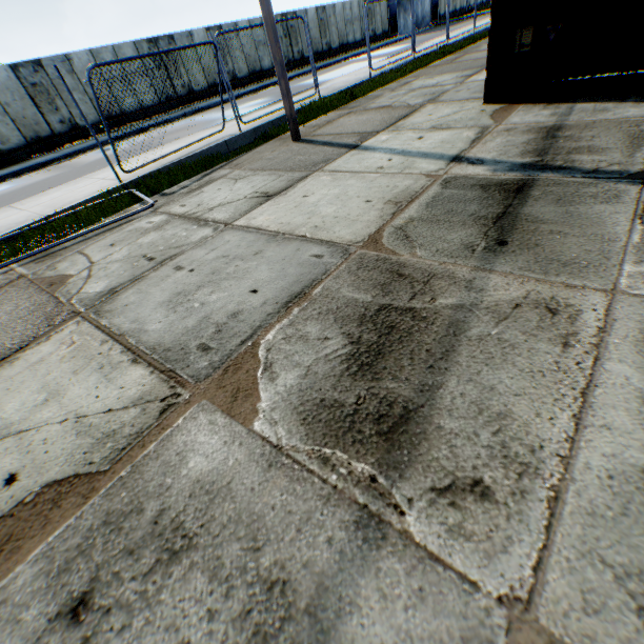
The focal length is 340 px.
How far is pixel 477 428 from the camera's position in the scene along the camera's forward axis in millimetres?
1645

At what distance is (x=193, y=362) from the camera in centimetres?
248

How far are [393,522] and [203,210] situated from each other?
4918 mm

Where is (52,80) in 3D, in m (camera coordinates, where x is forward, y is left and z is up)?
(16.31, 12.83, 11.46)

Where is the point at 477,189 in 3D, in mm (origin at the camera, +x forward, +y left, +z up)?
(3701, -1706, 1444)

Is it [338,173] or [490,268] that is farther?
[338,173]

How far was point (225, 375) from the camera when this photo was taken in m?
2.31

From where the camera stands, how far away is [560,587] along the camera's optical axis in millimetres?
1150

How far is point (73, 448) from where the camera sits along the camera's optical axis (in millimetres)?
2090

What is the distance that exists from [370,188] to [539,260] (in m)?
2.44

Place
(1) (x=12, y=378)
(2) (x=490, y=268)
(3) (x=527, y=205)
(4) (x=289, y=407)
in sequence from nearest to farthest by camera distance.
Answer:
(4) (x=289, y=407) < (2) (x=490, y=268) < (1) (x=12, y=378) < (3) (x=527, y=205)

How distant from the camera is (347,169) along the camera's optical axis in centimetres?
517

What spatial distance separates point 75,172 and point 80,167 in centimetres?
65

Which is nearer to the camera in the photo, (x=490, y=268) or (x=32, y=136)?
(x=490, y=268)

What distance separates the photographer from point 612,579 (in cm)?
114

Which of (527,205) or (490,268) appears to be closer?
(490,268)

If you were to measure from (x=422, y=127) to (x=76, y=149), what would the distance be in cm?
1651

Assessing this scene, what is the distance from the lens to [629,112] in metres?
4.56

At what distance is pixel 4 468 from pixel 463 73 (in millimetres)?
12659

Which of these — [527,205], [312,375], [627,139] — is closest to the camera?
[312,375]

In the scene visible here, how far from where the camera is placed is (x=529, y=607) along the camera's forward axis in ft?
3.70

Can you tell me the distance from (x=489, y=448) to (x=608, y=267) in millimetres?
1725

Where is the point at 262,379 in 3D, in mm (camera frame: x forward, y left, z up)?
(2204, 388, -379)
